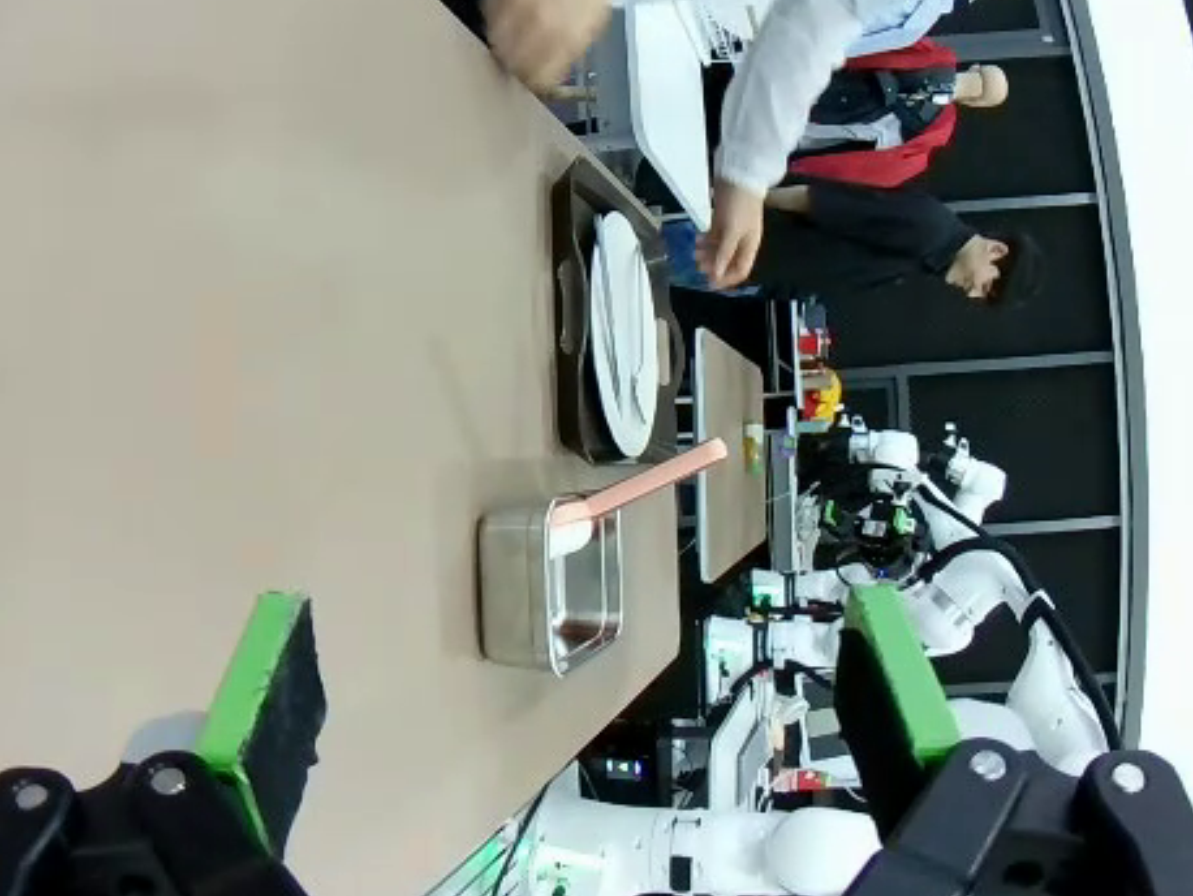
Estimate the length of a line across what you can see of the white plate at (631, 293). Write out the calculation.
Actual size ~ 24.8 cm
Edges: (615, 214), (631, 456)
Apparent size = sqrt((631 - 615)**2 + (456 - 214)**2) = 243 px
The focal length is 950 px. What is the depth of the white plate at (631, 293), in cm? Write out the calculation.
Depth = focal length * actual size / apparent size = 950 * 24.8 / 243 = 97.0 cm
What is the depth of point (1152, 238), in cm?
400.3
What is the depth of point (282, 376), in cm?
44.0
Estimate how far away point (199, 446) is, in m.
0.377
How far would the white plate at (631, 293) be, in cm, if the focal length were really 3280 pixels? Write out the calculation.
Depth = focal length * actual size / apparent size = 3280 * 24.8 / 243 = 334.7 cm
